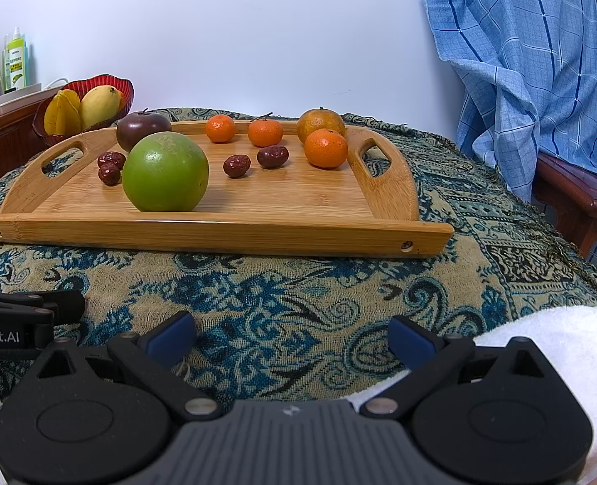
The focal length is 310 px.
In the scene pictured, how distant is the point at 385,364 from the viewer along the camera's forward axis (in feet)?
0.46

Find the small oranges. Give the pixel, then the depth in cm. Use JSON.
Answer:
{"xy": [325, 148], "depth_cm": 27.8}

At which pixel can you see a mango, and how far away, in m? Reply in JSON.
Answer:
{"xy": [99, 105], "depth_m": 0.413}

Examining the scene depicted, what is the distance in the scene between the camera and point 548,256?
21.9 centimetres

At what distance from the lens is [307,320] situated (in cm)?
15.8

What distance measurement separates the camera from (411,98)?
0.66 metres

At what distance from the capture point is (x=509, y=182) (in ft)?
1.58

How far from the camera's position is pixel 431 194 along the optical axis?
0.935ft

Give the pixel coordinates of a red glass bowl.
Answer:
[124, 89]

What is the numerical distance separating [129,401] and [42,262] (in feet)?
0.62

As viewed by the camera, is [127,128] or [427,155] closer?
[127,128]

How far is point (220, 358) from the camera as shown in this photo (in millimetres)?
137

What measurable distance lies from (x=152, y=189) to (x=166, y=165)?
17 mm

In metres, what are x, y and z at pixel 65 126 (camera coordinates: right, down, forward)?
(-0.401, -0.202, 0.395)

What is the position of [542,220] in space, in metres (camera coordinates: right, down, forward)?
(0.308, -0.028, 0.301)

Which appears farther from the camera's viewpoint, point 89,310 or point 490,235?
point 490,235

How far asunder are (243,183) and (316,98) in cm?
50.7

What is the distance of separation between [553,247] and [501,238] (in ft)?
0.26

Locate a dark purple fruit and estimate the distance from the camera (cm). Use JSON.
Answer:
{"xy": [143, 129], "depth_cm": 29.2}

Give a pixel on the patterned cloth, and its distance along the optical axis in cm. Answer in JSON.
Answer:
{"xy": [296, 293], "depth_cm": 17.1}

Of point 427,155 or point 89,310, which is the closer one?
point 89,310

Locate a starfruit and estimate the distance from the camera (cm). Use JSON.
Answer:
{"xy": [63, 111], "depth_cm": 37.5}

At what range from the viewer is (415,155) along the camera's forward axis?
396 mm
